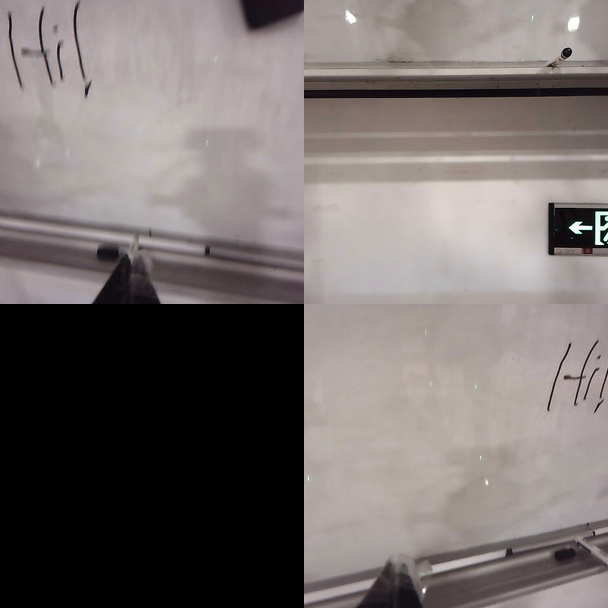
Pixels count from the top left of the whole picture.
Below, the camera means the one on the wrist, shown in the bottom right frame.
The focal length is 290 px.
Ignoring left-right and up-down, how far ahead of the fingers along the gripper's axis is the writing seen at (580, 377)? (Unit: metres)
Looks like 0.321 m.
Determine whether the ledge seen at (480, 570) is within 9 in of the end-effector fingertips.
No.
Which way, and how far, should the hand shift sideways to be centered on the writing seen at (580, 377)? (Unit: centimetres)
Close to 21.5 cm to the right.
